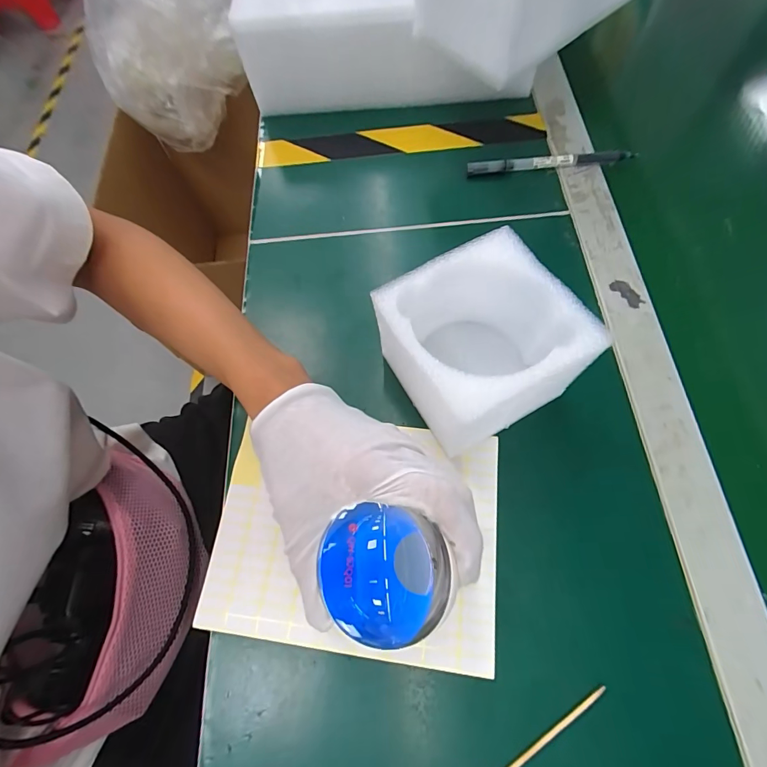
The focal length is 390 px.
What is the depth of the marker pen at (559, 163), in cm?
37.4
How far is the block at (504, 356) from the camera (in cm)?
26.1
